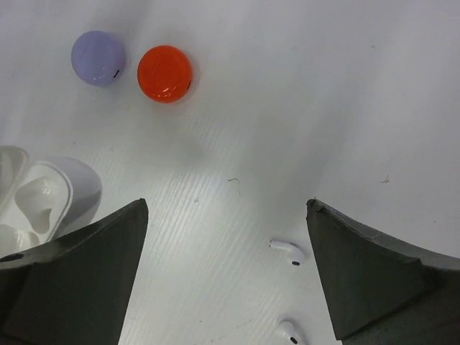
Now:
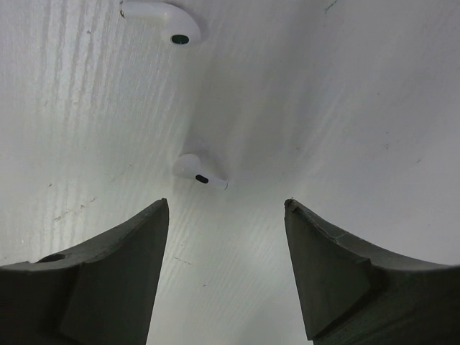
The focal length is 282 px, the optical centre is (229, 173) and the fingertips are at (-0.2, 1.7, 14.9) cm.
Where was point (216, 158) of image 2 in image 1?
[303, 329]
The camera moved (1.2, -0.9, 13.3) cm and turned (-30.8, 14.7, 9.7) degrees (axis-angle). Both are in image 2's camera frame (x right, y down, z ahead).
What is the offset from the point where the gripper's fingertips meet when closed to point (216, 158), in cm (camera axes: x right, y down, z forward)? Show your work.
Match in image 1: (303, 329)
Lens distortion: small, but the parallax is too slight for a reliable depth
Depth ≈ 15.5 cm
Right of the camera = (x − centre x) × depth ÷ focal length = (216 − 229) × 15.5 ÷ 282 = -0.7 cm
Down from the camera = (y − centre y) × depth ÷ focal length = (158 − 173) × 15.5 ÷ 282 = -0.8 cm
Offset = (right, down, depth) − fingertips = (-0.7, -0.8, 15.5) − (-0.2, 1.7, 14.9) = (-0.5, -2.5, 0.6) cm
Between the fingers? no
